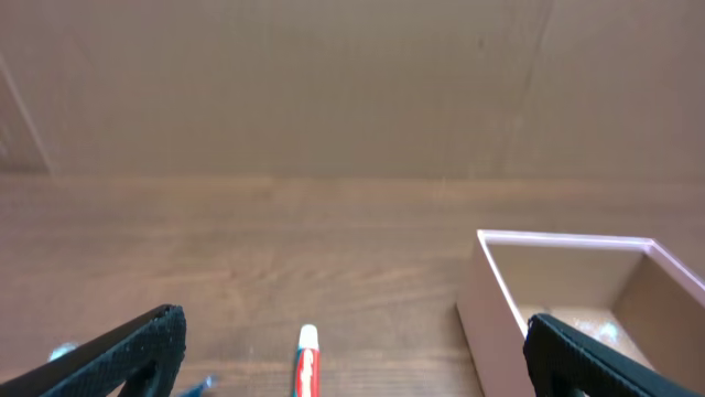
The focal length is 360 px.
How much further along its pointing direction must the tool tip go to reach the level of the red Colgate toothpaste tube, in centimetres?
15.3 cm.
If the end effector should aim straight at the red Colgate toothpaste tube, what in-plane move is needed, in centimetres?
Left: 4.1 cm, down: 19.3 cm.
